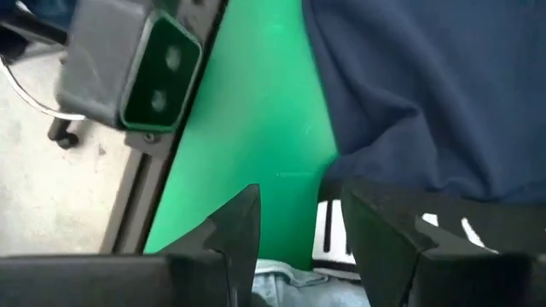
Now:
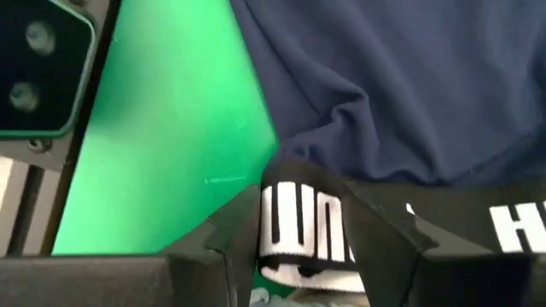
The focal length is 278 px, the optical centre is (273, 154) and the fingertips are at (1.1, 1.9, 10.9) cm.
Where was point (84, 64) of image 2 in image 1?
[192, 75]
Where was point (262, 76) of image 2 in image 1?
[328, 94]
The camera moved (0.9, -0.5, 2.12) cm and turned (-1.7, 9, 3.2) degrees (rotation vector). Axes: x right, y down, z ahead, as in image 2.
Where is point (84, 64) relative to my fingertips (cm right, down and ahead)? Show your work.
Match in image 1: (192, 75)
Lens distortion: small
With the camera's turn undone = (192, 75) rotated by (1.7, -9, -3.2) degrees = (136, 67)
Shift in x = 136 - 84 = 52 px
Pixels from centre = 136 - 273 = -137 px
Depth = (focal length * move right - pixels from centre * move ahead) / shift = (278 * 0.9 - (-137) * 2.12) / 52 = (250.2 - (-290.44)) / 52 = 540.64 / 52 = 10.4 cm
Right of the camera = (x - centre x) * depth / focal length = (84 - 273) * 10.4 / 278 = -7.1 cm
Down from the camera = (y - centre y) * depth / focal length = (64 - 154) * 10.4 / 278 = -3.4 cm
From the fingertips = (right, down, depth) - fingertips = (-7.1, -3.4, 10.4) - (1.1, 1.9, 10.9) = (-8.2, -5.3, -0.5) cm
Between the fingers? no
